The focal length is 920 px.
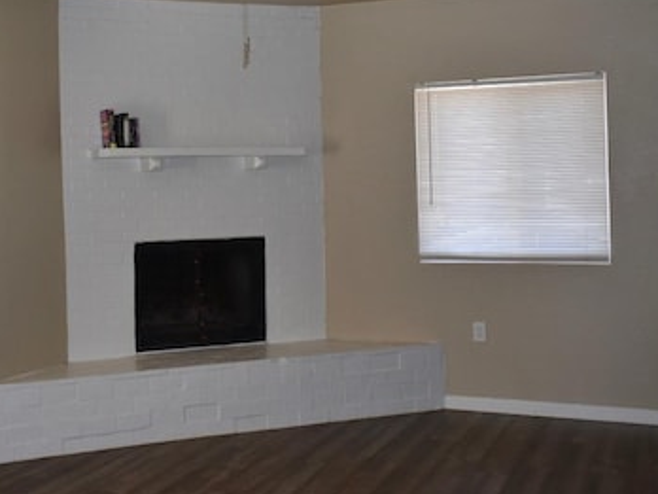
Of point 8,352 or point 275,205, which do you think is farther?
point 275,205

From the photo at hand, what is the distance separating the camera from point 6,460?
5.10m

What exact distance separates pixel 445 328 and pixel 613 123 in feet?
5.49

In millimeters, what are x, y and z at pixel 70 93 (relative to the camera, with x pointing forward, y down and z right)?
(5689, -975, -1643)

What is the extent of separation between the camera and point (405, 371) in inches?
240

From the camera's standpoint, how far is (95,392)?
533 cm

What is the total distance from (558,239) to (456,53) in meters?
1.36

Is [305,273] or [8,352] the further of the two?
[305,273]

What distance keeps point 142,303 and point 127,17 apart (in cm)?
186

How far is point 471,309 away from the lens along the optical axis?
20.0 feet

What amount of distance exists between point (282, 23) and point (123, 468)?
10.2ft

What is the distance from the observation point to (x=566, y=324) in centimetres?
593

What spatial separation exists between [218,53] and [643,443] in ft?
11.6

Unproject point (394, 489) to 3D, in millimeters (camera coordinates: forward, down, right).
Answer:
(4675, 1204, 319)

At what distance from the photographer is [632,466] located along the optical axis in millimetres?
5002

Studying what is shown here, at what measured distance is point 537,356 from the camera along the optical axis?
19.7ft

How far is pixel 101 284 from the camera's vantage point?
582cm

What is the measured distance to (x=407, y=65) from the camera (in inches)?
242

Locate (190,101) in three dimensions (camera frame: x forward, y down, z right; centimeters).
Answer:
(601, -97, -93)

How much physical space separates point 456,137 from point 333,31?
113 centimetres
